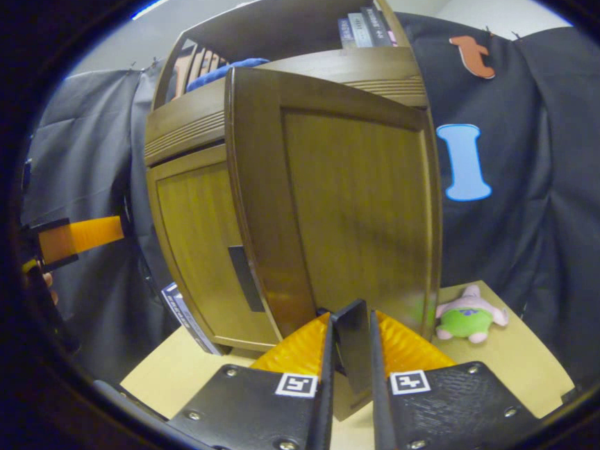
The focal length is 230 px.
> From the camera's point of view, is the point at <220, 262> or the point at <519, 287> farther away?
The point at <519, 287>
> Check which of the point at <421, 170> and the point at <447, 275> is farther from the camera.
The point at <447, 275>
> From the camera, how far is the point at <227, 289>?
16.0 inches
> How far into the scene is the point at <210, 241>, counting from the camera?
14.8 inches
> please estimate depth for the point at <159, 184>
14.5 inches
